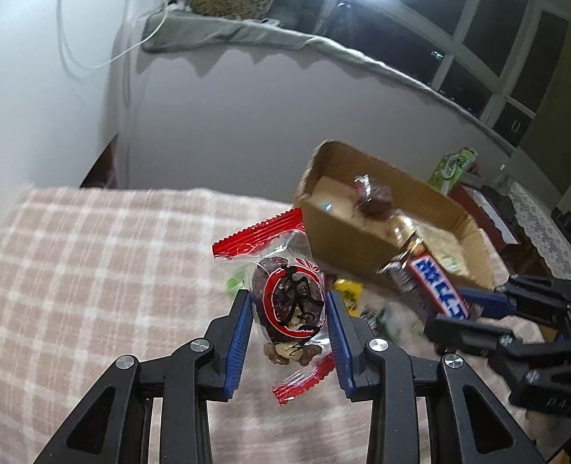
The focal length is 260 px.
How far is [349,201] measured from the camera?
1.135ft

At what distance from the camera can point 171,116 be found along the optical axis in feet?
1.88

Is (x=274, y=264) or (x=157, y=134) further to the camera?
(x=157, y=134)

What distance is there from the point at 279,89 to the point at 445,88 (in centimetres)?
149.3

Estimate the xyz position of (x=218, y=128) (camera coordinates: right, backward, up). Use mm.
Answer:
(-179, -628, 277)

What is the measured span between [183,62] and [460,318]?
2.227ft

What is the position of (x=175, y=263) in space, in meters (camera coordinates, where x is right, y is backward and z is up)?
(-0.099, -0.214, -0.028)

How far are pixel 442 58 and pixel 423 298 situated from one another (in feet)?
6.03

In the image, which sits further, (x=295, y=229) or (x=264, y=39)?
(x=264, y=39)

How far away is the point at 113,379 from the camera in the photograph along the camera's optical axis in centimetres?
5.6

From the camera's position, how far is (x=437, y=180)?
0.86 m

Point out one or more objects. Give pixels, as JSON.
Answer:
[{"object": "clear red-ended packet", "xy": [290, 308]}]

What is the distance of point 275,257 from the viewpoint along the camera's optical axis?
118mm

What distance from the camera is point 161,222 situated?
239mm

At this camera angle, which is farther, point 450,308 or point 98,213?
point 98,213

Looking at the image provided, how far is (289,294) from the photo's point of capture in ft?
0.35

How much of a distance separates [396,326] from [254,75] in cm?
60.4

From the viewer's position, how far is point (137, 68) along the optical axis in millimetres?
454
